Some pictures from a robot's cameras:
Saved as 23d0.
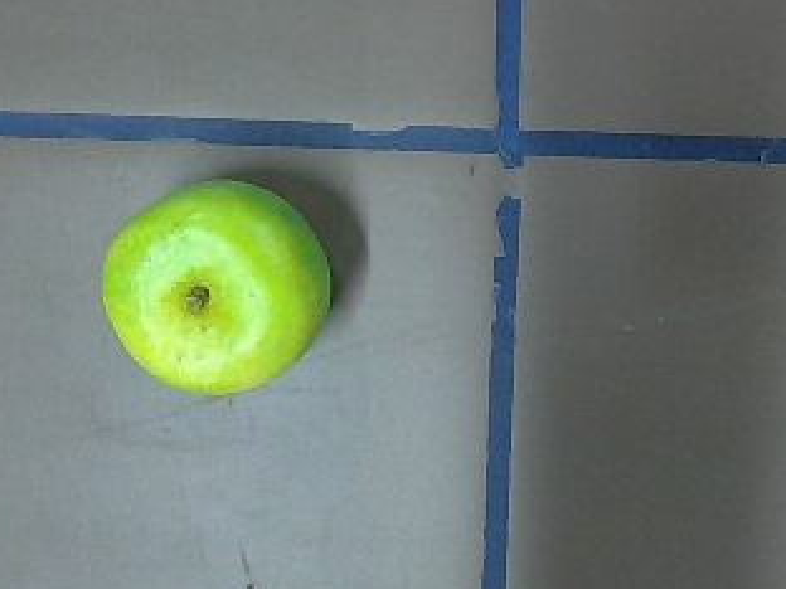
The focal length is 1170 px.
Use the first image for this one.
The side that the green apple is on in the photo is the left.
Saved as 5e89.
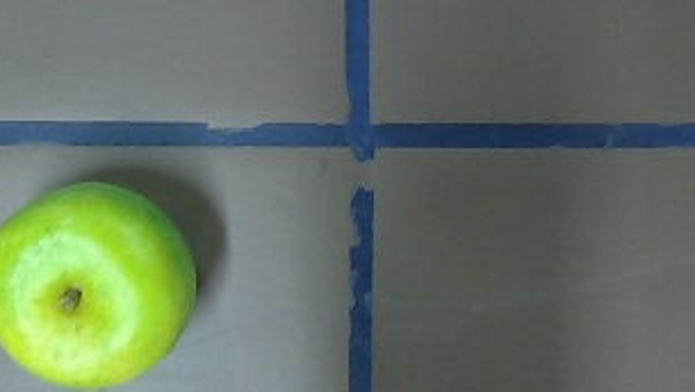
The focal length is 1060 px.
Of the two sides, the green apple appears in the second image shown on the left.
